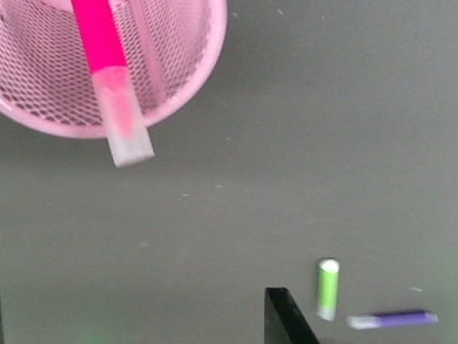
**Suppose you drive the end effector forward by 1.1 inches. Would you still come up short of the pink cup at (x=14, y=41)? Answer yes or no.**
yes

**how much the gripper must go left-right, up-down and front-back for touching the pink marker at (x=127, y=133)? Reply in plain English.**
0.0 inches left, 2.7 inches up and 0.6 inches back from the fingertips.

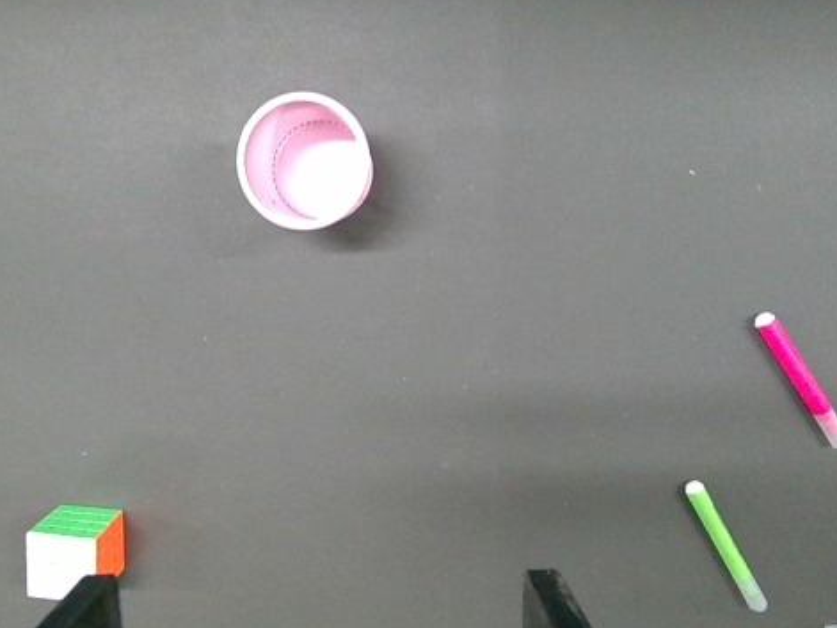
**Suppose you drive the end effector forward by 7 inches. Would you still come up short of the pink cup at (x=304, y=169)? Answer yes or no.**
yes

